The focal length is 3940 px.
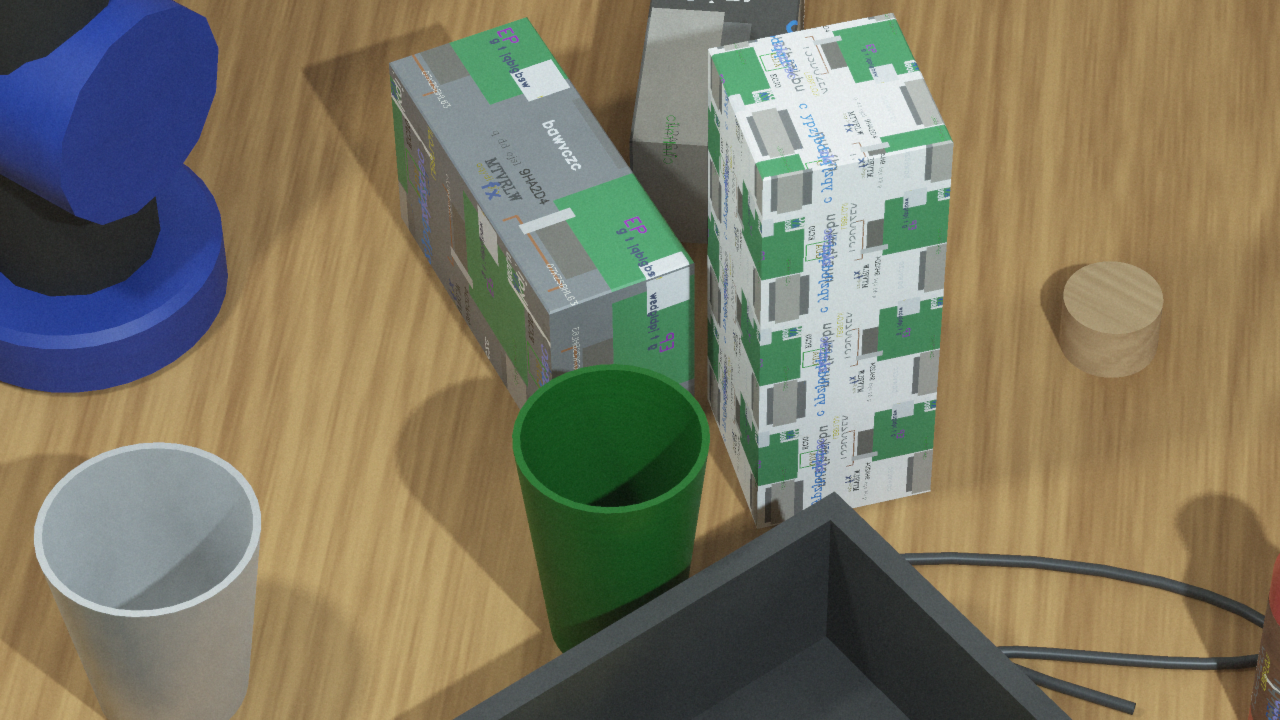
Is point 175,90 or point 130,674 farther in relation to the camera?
point 175,90

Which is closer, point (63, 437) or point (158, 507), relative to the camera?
point (158, 507)

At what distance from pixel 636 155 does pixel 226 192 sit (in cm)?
19.1

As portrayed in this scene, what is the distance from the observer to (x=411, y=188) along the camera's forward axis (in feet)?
5.552

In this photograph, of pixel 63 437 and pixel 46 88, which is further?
pixel 63 437

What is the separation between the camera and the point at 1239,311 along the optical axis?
168.3 cm

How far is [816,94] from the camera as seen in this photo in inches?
58.46

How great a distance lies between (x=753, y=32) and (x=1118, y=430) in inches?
9.44

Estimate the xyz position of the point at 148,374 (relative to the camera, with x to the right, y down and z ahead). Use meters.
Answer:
(-0.207, 0.006, 1.660)

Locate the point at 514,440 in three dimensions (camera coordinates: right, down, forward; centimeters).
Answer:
(-4.7, 3.0, 149.0)

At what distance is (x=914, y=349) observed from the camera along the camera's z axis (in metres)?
1.548

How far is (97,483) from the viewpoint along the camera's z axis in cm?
151.3

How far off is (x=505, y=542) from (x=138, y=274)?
19.9 centimetres

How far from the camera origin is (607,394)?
59.92 inches

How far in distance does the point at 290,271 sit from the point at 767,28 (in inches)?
9.15

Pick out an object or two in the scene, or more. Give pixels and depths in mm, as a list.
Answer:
- cup [152,559]: 1547 mm

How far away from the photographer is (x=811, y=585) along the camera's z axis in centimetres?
153.2

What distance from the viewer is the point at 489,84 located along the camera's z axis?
5.401ft
